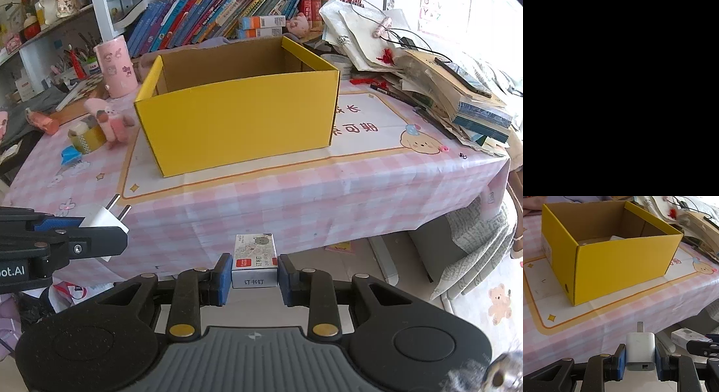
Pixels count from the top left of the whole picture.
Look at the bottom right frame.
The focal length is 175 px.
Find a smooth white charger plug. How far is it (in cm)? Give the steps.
Pixel: (640, 351)
Opposite edges: (626, 346), (655, 346)
Apparent size = 655 - 626 = 29 px
True size: about 2.3 cm
Depth = focal length * true size / apparent size = 175 * 2.3 / 29 = 13.9 cm
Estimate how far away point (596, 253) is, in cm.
22.9
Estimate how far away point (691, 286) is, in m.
0.43
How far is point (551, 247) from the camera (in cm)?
28.9
